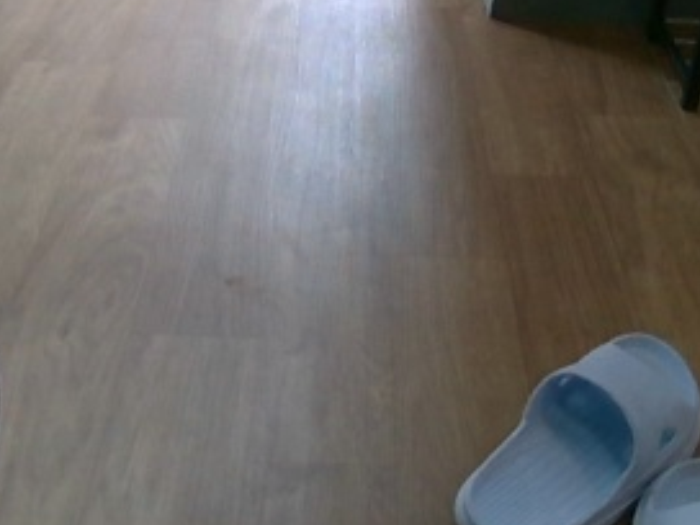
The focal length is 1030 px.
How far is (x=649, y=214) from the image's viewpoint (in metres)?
0.964

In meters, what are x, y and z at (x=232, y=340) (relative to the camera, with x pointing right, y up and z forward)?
(-0.092, -0.060, 0.812)

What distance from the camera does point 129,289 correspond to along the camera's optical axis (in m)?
0.856

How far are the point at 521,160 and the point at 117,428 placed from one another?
0.500 metres

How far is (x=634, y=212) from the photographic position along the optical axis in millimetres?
967

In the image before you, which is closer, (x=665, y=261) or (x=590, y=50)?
(x=665, y=261)

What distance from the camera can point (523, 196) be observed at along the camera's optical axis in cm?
98.3

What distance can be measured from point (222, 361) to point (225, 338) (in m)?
0.026

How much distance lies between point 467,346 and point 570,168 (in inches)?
11.58

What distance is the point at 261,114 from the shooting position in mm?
1103

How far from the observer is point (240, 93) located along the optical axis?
114.1 cm

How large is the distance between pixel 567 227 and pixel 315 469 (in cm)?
36.1

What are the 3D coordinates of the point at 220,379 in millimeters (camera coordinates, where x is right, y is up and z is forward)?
(-98, -86, 779)

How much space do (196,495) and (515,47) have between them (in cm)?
76.3

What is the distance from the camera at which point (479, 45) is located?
1.255 metres

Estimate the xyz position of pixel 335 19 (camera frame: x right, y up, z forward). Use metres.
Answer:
(-0.019, 0.317, 1.312)

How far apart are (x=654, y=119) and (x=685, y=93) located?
0.170 ft

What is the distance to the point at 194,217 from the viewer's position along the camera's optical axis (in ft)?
3.083

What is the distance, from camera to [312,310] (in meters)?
0.843
